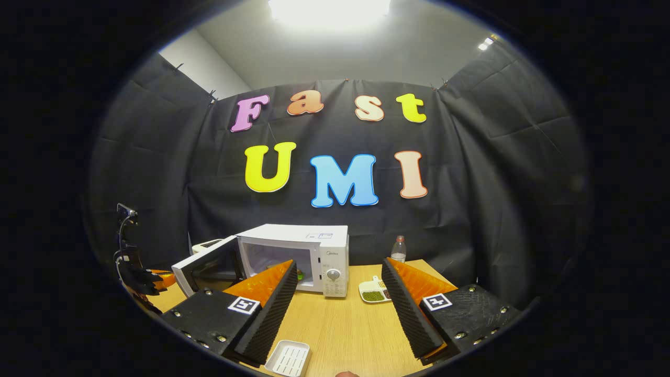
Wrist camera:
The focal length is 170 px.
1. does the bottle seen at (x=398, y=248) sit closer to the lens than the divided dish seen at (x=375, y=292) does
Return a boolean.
false
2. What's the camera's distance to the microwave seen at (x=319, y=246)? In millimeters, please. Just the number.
497
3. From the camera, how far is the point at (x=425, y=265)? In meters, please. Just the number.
0.671
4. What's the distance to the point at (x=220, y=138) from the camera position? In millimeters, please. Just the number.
875
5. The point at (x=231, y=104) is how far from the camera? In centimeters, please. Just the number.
88.3
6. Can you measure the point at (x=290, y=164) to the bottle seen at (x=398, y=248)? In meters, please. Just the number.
0.703
